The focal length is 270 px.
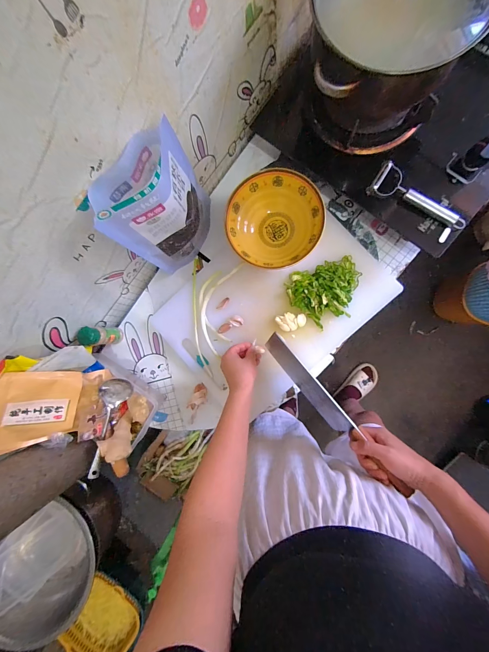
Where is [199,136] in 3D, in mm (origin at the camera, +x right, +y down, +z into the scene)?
(-79, -334, 471)

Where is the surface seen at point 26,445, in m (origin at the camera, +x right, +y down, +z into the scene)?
(-0.387, 0.212, 0.475)

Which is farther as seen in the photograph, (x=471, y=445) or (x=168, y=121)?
(x=471, y=445)

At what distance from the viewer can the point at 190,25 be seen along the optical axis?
1.084 ft

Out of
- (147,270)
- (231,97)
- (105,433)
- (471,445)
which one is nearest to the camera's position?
(231,97)

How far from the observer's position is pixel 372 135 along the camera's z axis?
1.614ft

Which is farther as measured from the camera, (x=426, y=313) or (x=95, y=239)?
(x=426, y=313)

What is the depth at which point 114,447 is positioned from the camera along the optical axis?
1.724 ft

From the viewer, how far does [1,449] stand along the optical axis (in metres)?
0.45

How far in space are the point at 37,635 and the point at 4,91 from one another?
3.688 ft

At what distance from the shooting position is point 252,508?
41.2 centimetres

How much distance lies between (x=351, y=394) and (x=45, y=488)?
41.79 inches

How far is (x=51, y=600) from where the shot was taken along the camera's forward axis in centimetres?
69.7

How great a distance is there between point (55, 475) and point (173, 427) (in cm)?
22.6

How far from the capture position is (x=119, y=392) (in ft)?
1.82

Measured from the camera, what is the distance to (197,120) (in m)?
0.45

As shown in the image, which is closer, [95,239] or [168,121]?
[168,121]

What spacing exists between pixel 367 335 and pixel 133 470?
1.17m

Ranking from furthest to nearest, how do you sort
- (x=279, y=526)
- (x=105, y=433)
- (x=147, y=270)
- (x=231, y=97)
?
(x=147, y=270)
(x=105, y=433)
(x=231, y=97)
(x=279, y=526)

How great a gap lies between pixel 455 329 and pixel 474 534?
107.4 cm

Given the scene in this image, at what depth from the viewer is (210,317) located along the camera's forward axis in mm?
589

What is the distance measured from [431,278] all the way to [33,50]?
1362mm

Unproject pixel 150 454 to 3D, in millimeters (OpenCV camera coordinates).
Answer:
(-400, 550, 1142)
